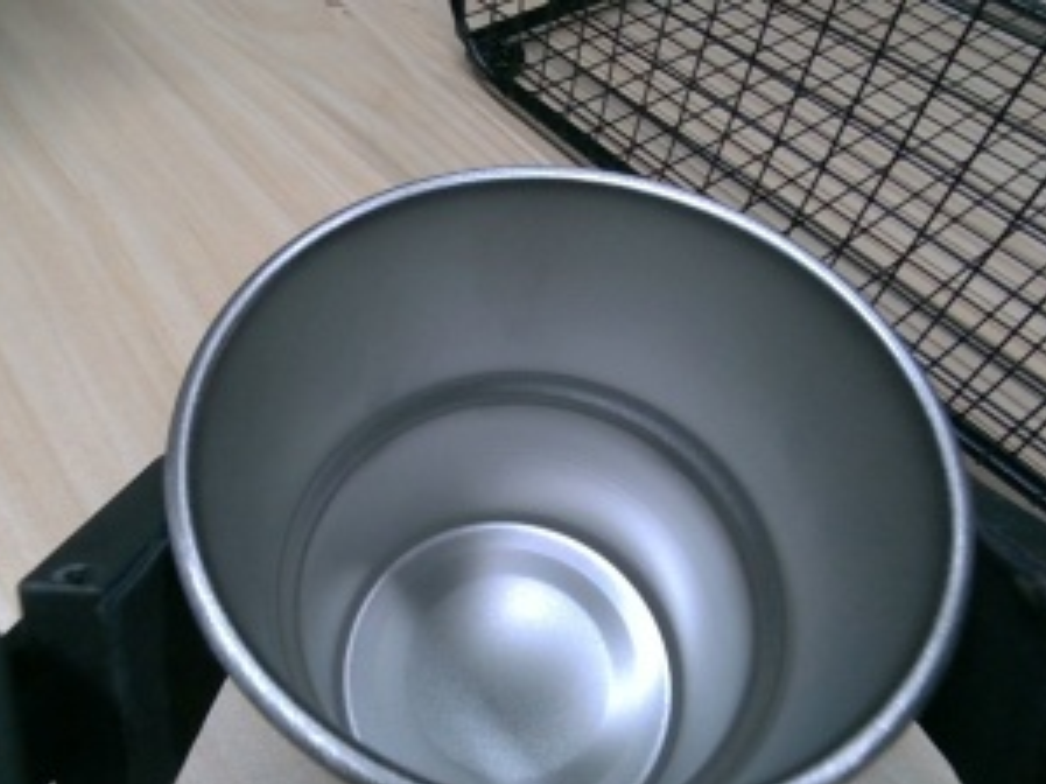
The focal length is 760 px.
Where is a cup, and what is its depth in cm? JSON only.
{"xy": [568, 509], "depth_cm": 12.0}
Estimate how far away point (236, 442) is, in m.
0.077
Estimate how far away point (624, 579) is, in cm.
12.0
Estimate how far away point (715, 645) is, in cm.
10.1
